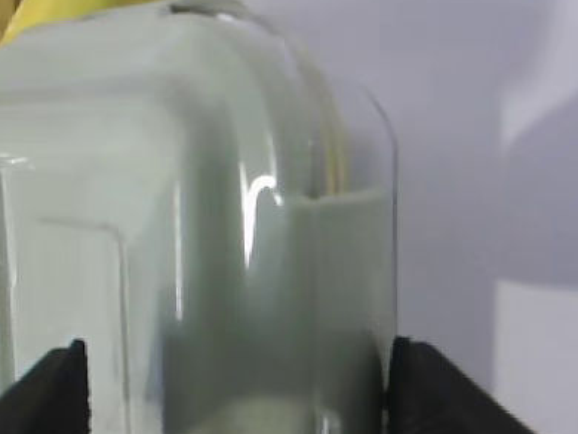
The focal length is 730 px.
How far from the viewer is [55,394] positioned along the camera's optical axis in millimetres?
96

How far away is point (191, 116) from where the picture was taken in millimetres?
102

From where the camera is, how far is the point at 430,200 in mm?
152

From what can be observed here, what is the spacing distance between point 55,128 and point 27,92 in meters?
0.011

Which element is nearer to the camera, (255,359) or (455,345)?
(255,359)

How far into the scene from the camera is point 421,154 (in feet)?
0.499

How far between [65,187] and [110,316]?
23 mm

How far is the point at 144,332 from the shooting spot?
11.2 centimetres

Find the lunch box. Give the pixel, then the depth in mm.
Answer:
(191,203), 101 mm

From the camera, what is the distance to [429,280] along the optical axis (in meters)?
0.154

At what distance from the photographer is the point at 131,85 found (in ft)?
0.358

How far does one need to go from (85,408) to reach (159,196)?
3.6 centimetres

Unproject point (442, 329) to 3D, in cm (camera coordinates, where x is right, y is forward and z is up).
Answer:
(3.2, 15.3, -2.3)

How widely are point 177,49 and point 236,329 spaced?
42mm

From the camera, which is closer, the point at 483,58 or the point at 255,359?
the point at 255,359

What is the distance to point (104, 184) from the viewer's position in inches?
4.48

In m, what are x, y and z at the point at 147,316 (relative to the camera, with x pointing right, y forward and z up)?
(-0.022, 0.111, -0.015)
